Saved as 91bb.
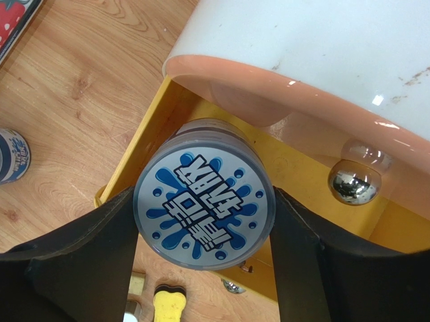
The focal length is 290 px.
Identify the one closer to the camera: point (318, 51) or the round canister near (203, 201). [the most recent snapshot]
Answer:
Point (318, 51).
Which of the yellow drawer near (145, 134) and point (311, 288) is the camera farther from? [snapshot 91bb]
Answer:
The yellow drawer near (145, 134).
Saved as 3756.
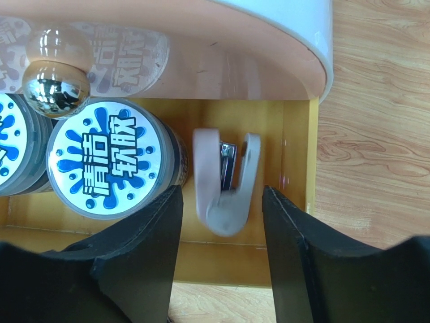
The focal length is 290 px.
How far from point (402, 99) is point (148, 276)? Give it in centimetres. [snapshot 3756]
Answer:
32.7 centimetres.
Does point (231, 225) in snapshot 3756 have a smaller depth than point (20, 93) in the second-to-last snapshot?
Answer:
Yes.
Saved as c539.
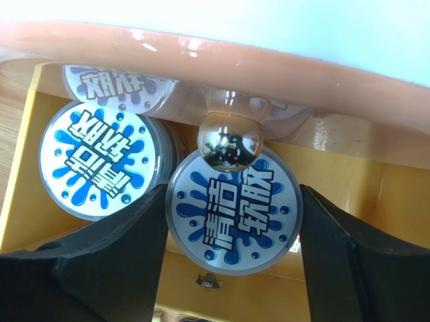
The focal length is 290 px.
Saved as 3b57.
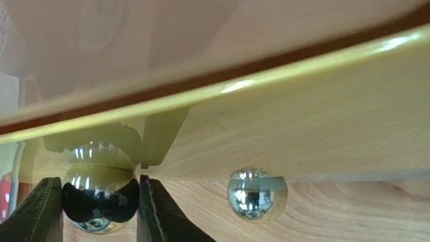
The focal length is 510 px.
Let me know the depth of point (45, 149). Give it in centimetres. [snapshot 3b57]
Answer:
12.4 centimetres.
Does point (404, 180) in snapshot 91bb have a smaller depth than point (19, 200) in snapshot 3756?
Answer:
Yes.
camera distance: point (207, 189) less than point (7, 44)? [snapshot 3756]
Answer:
No.
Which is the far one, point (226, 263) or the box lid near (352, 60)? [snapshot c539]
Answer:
Point (226, 263).
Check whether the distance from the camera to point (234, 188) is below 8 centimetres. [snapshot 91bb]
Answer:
No.
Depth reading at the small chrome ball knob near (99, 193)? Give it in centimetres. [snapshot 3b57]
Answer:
13.4 centimetres.
